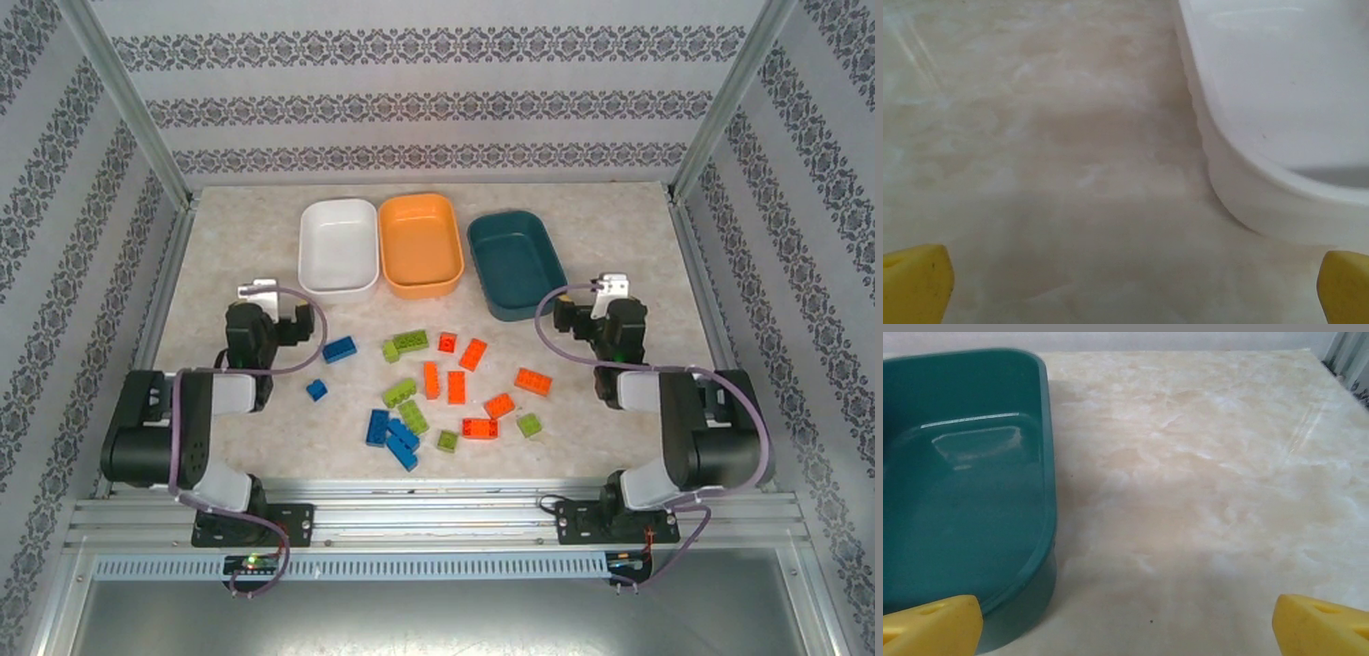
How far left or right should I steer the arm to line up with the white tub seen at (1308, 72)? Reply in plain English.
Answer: Just about 11.8 cm to the right.
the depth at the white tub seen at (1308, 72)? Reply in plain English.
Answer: That's 25.2 cm.
